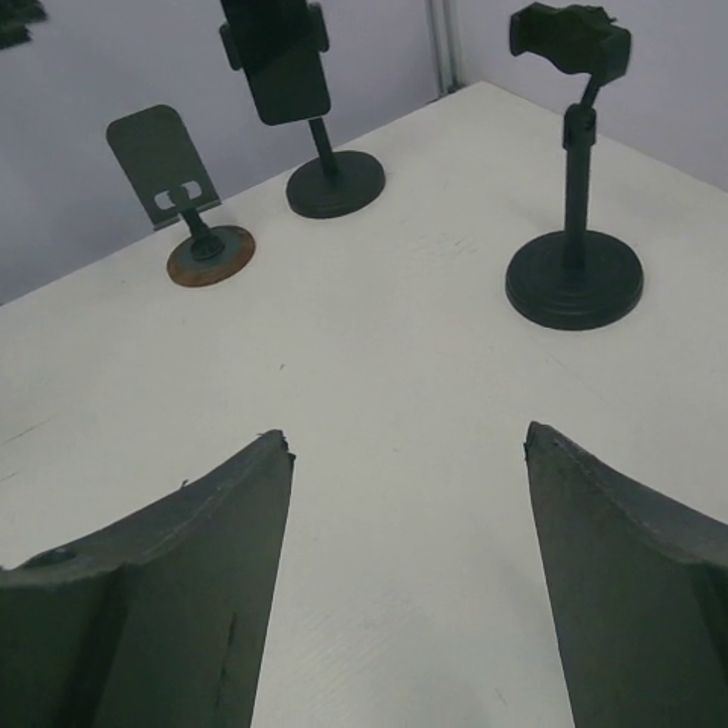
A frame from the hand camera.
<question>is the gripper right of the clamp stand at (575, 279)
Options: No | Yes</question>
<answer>No</answer>
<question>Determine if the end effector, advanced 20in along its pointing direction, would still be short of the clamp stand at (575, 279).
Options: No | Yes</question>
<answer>No</answer>
